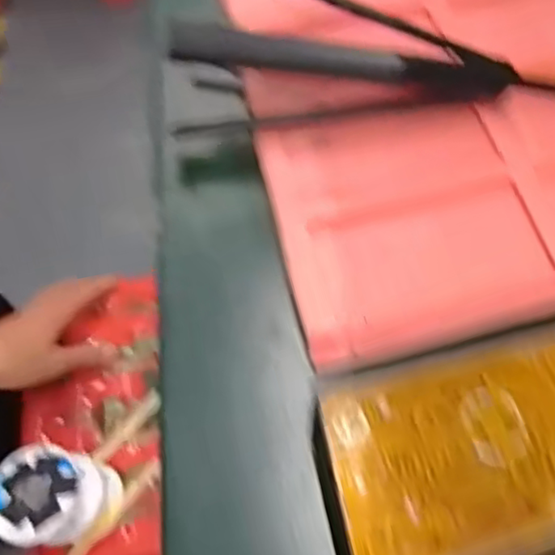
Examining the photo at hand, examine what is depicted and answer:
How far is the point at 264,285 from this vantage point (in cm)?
45.9

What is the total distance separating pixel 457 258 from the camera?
41.5 cm

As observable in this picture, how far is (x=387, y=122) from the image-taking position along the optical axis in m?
0.453

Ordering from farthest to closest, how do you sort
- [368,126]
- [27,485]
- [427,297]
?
[27,485] > [368,126] > [427,297]

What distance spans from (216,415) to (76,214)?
113.2 cm

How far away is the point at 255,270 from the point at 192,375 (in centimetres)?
8.6

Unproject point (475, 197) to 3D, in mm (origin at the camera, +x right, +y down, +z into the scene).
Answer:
(146, -58, 431)

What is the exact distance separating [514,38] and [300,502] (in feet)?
1.323

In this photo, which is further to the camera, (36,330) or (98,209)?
(98,209)

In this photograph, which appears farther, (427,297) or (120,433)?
(120,433)

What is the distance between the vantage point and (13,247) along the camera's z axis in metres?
1.461

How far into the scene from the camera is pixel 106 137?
4.628ft

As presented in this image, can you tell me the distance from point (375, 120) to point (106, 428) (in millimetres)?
411

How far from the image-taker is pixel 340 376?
388 mm

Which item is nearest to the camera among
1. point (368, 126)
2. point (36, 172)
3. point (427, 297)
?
point (427, 297)

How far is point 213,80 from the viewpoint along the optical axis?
19.71 inches

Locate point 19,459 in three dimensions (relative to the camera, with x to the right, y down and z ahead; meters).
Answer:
(-0.190, 0.133, 0.518)

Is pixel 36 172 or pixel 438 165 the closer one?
pixel 438 165

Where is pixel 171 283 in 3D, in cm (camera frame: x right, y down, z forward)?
(-7.6, 0.2, 46.8)

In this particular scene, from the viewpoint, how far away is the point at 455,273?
1.347 feet

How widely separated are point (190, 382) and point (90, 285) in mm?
293

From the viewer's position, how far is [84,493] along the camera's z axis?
1.860 feet

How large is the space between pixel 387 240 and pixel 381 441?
13.2cm
